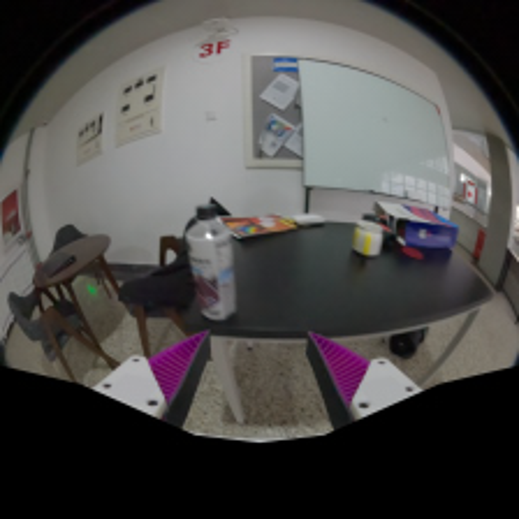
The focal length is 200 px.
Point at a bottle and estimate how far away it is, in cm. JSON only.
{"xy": [209, 246], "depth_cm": 27.3}
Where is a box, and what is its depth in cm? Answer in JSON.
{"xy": [418, 225], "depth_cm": 59.0}
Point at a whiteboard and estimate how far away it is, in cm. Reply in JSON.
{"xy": [362, 130], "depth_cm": 88.5}
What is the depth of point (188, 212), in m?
1.623
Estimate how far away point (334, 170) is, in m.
0.997
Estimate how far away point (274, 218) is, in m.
0.839
